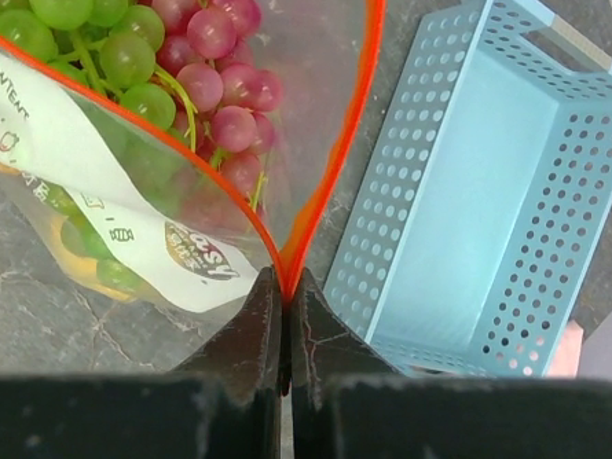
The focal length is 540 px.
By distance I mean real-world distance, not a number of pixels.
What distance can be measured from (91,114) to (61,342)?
26.4cm

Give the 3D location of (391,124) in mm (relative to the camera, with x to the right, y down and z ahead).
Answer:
(67, -83, 424)

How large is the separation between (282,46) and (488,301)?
0.322m

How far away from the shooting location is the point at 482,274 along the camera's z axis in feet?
1.732

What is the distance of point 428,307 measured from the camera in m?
0.504

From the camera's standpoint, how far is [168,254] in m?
0.164

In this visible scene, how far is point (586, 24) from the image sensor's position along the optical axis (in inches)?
20.86

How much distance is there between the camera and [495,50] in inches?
17.94

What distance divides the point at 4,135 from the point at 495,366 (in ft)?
1.561

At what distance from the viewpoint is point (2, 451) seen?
3.2 centimetres

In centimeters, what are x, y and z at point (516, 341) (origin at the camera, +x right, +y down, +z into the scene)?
(19.5, 10.4, 50.4)

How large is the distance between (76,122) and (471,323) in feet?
1.543

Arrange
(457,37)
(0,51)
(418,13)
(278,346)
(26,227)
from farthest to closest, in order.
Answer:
(418,13) → (457,37) → (26,227) → (0,51) → (278,346)

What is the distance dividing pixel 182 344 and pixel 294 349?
327mm

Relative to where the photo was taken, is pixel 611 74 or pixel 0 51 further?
pixel 611 74

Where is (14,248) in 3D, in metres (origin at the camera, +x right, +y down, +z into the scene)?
(-0.182, 0.012, 0.330)

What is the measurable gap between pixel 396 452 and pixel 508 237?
0.538 meters

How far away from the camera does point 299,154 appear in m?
0.410

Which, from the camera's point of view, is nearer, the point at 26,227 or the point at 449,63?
the point at 26,227

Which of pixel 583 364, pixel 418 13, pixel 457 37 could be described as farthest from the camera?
pixel 583 364

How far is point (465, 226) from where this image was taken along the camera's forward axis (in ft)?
1.654

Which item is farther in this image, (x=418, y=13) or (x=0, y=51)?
(x=418, y=13)

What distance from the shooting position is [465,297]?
52.5 centimetres
